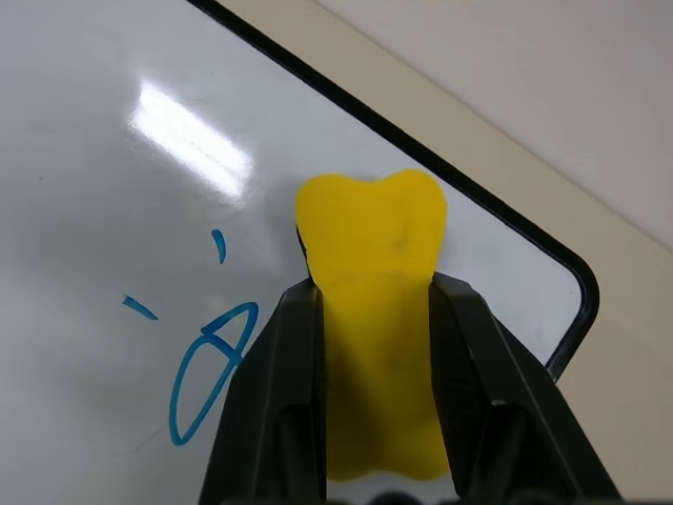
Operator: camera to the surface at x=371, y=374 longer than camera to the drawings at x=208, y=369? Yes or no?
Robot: No.
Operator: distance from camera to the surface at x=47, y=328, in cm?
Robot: 11.0 centimeters.
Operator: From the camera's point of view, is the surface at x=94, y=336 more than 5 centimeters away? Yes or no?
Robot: Yes.
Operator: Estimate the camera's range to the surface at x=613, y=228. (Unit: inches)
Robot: 4.8 inches.
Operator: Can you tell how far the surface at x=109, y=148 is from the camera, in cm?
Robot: 11.6 centimeters.
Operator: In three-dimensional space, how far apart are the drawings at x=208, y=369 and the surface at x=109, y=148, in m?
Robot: 0.068 meters.
